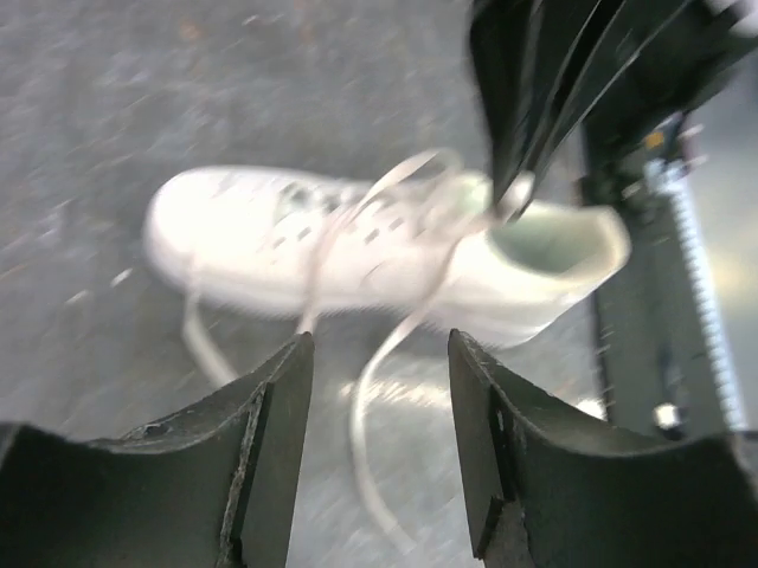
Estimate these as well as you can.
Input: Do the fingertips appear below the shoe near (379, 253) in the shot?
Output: Yes.
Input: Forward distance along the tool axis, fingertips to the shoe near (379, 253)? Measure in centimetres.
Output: About 9.9 cm.
